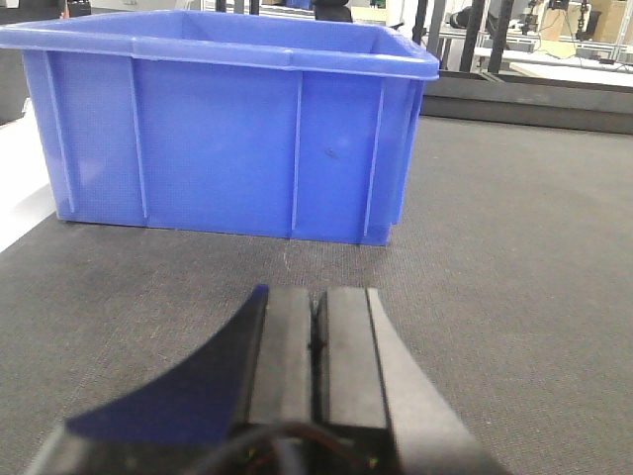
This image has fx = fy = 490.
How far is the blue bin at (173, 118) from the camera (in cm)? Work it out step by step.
Actual size ≈ 32.1 cm
Endpoints: (33, 108), (413, 137)
Apparent size = √((413 - 33)² + (137 - 108)²) = 381 px
Depth = focal length · actual size / apparent size = 490 · 32.1 / 381 = 41.3 cm
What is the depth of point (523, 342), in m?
0.345
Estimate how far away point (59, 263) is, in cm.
39.6
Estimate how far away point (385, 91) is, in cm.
39.7
